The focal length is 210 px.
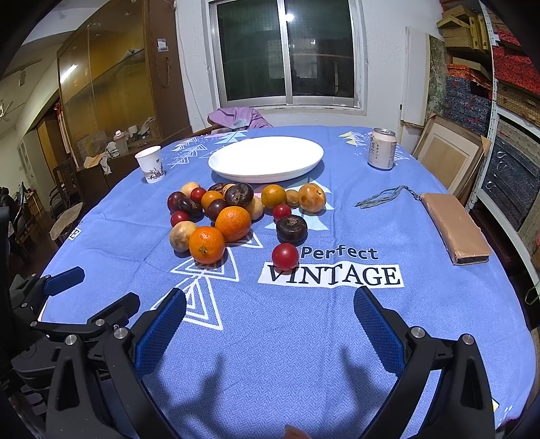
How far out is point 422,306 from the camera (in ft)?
0.56

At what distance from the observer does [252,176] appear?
0.35 m

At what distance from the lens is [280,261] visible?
0.738 ft

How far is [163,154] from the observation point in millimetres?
653

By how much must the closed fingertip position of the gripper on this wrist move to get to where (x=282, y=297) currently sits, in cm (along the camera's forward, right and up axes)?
(7.5, 1.0, -3.1)

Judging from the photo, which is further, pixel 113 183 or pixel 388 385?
pixel 113 183

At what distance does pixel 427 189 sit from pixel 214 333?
45.2cm

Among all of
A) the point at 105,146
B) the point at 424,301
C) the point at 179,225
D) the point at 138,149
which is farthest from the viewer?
the point at 105,146

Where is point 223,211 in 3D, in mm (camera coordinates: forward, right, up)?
(260, -60, 25)

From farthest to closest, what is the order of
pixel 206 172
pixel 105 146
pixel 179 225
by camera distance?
pixel 105 146
pixel 206 172
pixel 179 225

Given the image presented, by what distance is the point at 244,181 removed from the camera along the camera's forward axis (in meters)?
0.37

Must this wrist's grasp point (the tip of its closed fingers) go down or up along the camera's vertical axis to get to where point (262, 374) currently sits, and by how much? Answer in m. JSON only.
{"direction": "down", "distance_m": 0.085}

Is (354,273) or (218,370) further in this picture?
(354,273)

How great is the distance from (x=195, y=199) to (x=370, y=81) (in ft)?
4.96

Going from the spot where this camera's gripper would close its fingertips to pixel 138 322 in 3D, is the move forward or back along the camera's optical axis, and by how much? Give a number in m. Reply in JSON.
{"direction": "back", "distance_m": 0.058}

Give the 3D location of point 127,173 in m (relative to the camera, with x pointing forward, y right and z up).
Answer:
(1.162, -1.004, 0.402)

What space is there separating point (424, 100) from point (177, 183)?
172.4cm

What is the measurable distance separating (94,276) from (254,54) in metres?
1.72

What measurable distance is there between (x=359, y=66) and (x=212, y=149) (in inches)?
53.63

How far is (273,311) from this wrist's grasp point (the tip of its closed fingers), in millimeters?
75

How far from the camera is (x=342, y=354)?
0.497ft

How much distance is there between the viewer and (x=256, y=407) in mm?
123

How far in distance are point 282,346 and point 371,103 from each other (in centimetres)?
163.2

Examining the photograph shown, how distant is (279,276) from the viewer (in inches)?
8.96

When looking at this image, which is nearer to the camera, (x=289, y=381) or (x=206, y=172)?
(x=289, y=381)

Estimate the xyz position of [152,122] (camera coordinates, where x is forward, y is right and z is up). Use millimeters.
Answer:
(1144, -837, 757)

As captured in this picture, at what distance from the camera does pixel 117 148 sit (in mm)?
1096
